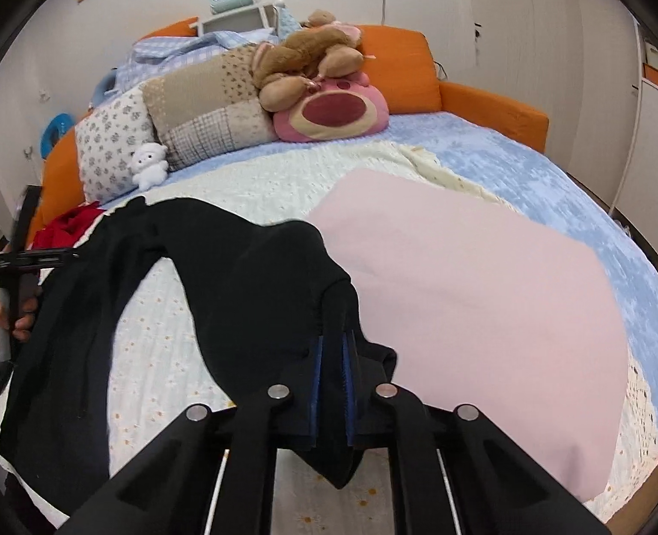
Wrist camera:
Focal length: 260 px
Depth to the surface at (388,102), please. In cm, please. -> 75.2
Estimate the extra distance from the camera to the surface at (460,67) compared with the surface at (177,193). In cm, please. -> 42.2
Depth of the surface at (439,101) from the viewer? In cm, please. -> 77.8
